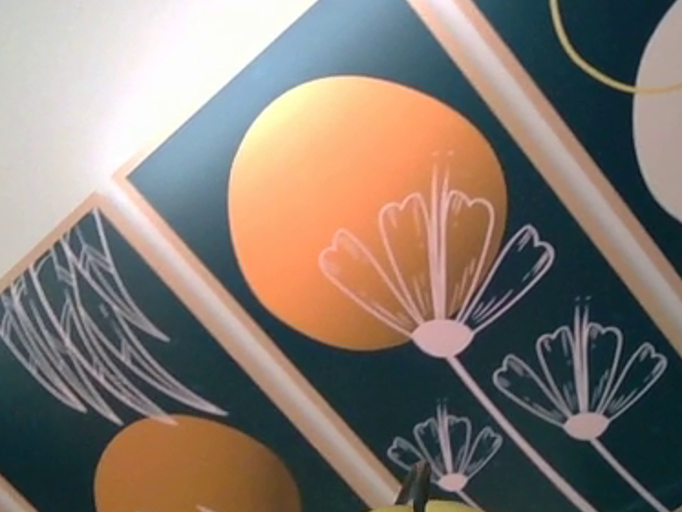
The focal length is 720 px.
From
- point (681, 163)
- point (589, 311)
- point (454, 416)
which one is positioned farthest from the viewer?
point (454, 416)

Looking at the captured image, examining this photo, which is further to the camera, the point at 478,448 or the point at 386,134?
the point at 478,448

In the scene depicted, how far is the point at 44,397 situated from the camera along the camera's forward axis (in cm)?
78.4

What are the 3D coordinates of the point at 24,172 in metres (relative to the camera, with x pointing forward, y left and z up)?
(0.723, 0.302, 0.079)

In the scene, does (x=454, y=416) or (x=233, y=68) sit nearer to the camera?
(x=233, y=68)

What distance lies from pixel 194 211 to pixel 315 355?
0.18 metres

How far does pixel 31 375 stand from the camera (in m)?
0.78

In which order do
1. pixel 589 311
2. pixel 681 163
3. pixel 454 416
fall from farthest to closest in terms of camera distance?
pixel 454 416 → pixel 589 311 → pixel 681 163

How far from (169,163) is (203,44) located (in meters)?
0.11

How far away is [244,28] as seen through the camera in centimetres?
65.6

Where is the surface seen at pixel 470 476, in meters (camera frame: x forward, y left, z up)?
(0.731, -0.135, -0.228)

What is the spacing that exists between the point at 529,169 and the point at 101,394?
0.49 m

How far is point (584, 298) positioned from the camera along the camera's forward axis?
0.67 metres

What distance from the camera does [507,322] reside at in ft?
2.25

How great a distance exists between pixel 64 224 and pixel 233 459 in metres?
0.29

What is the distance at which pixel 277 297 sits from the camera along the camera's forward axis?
0.71 metres

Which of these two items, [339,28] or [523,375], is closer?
[339,28]

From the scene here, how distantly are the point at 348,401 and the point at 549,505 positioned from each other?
0.24 m

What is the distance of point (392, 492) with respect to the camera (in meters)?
0.75

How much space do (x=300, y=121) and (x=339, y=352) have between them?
0.23 metres

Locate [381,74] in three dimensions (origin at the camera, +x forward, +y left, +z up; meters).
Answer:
(0.647, -0.037, 0.161)

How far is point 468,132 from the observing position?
64.7 centimetres

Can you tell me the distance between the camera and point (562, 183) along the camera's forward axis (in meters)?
0.65
